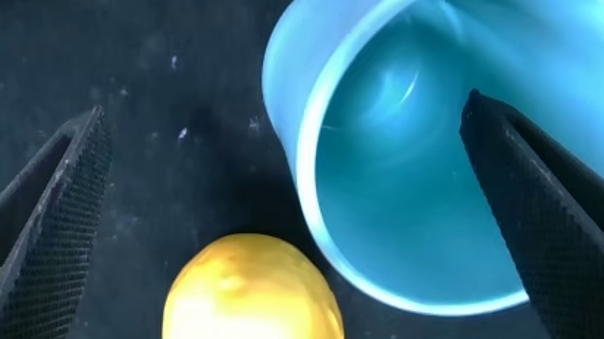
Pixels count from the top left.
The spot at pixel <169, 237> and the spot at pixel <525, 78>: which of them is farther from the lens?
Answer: the spot at pixel <169, 237>
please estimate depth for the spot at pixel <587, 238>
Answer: approx. 3.3 inches
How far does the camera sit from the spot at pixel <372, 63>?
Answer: approx. 7.0 inches
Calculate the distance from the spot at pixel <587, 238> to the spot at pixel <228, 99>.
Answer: approx. 5.0 inches
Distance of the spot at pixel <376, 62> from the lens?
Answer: approx. 7.0 inches
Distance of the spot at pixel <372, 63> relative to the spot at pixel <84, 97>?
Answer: approx. 4.3 inches
